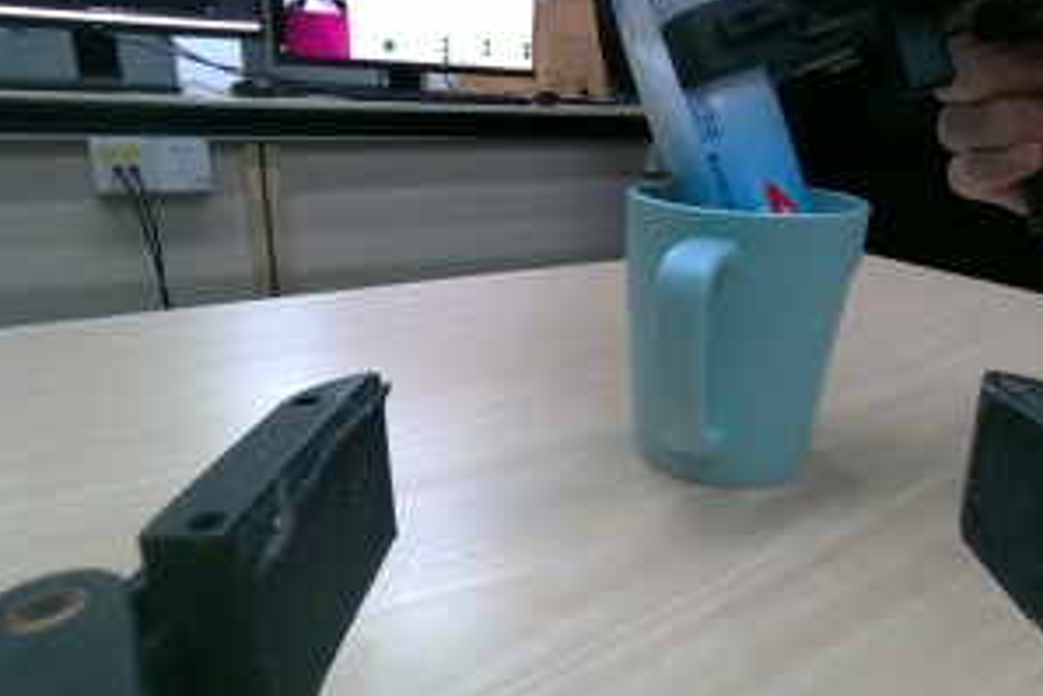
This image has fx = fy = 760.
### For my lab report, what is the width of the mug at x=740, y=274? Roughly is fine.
That'd be about 7 cm.

